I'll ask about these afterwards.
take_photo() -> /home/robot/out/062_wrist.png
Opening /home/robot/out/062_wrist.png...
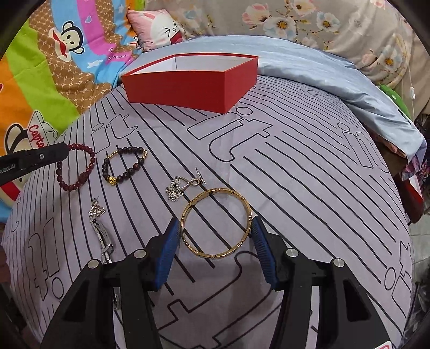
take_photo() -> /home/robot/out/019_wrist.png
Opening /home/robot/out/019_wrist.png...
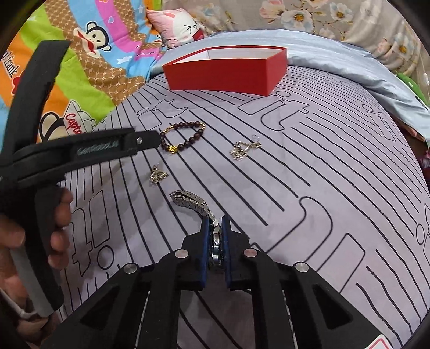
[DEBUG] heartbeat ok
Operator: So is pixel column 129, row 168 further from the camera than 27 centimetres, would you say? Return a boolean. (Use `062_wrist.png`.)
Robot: False
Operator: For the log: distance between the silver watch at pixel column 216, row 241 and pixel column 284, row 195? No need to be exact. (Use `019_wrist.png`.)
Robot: ~7 centimetres.
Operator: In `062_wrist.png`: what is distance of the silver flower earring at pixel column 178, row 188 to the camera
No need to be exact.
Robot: ~16 centimetres.
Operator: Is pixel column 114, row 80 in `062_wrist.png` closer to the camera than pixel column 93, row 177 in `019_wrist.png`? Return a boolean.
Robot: False
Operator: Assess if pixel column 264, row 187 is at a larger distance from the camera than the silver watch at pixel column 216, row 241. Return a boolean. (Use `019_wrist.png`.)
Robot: True
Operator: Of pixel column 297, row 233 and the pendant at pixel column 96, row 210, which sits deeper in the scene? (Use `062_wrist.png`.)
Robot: The pendant at pixel column 96, row 210.
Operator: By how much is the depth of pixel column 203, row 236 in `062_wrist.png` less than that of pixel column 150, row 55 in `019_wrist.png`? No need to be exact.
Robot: 38 centimetres.
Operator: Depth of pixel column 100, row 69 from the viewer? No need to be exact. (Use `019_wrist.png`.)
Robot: ~36 centimetres.
